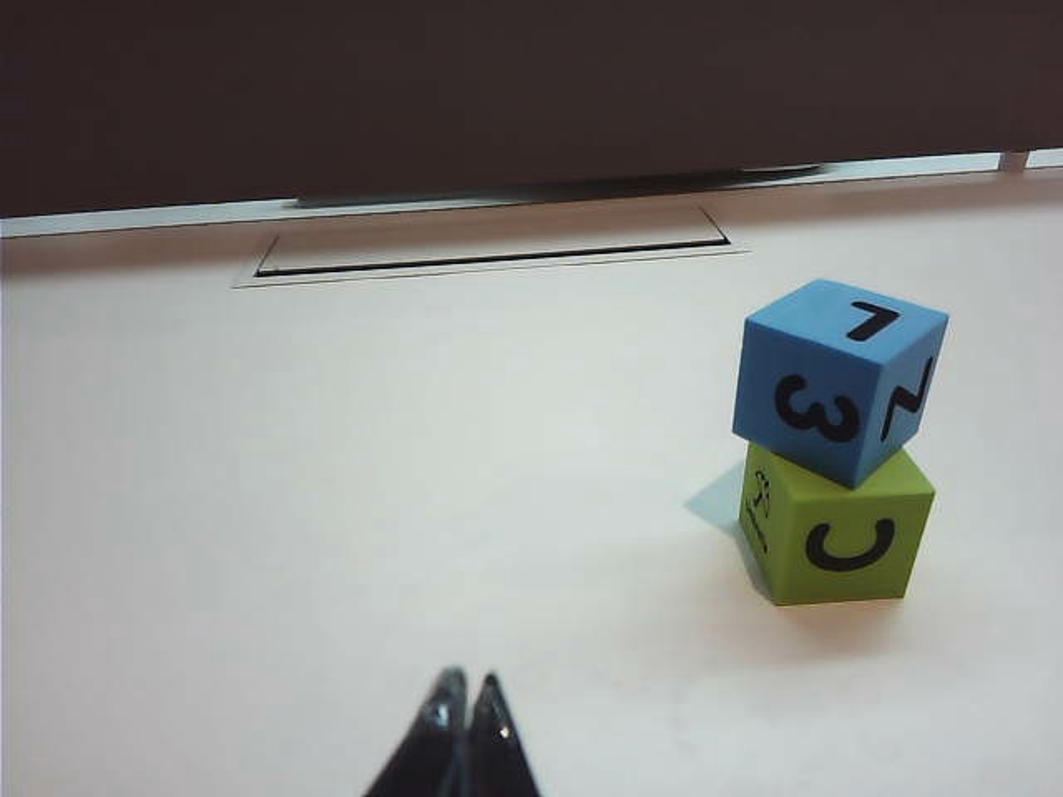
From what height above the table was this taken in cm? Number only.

22.4

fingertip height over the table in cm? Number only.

14.1

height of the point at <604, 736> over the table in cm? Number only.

0.0

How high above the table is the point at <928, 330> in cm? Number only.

10.1

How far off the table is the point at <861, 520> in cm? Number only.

4.1

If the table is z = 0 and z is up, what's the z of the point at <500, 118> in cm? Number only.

8.2

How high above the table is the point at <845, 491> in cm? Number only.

5.2

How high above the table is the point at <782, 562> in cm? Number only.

2.2

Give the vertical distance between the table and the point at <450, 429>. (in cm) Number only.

0.0

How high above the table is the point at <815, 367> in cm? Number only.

9.3

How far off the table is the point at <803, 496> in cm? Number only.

5.2

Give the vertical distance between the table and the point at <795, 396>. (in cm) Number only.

8.0

